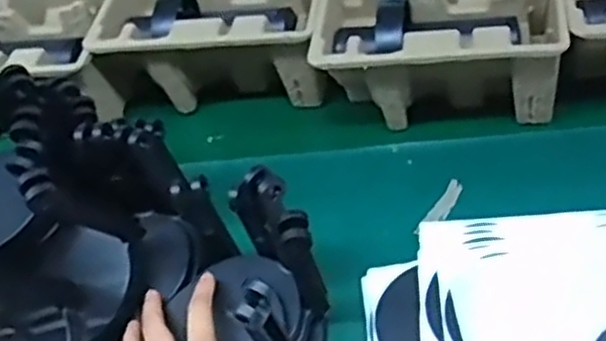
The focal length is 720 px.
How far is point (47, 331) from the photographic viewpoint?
588 mm

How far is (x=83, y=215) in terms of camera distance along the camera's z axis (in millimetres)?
575

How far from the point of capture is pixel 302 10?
0.74 metres

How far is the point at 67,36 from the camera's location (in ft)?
2.54

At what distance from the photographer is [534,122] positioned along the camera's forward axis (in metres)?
0.65

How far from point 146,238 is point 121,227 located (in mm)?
21

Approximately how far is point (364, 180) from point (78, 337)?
0.26 meters

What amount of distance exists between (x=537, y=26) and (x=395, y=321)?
13.48 inches

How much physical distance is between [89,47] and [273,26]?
17.7cm

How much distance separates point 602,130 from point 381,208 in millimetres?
213

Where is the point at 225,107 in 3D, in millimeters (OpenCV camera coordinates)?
(-81, -68, 777)

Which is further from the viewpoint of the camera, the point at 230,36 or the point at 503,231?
the point at 230,36

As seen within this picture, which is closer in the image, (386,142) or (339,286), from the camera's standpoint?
(339,286)

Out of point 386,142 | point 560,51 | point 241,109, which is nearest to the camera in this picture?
point 560,51

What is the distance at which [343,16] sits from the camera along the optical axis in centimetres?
72.0

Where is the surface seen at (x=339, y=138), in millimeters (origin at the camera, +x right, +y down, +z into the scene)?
(38, -33, 741)

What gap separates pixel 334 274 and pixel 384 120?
173 millimetres

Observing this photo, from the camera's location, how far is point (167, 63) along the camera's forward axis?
0.73m

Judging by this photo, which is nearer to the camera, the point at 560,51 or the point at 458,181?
the point at 560,51

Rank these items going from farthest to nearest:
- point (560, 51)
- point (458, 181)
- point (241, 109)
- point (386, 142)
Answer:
1. point (241, 109)
2. point (386, 142)
3. point (458, 181)
4. point (560, 51)

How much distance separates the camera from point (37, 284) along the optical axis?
0.58 metres

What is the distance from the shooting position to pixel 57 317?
59.0 centimetres

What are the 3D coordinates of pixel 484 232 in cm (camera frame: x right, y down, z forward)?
(14.8, 5.1, 57.7)
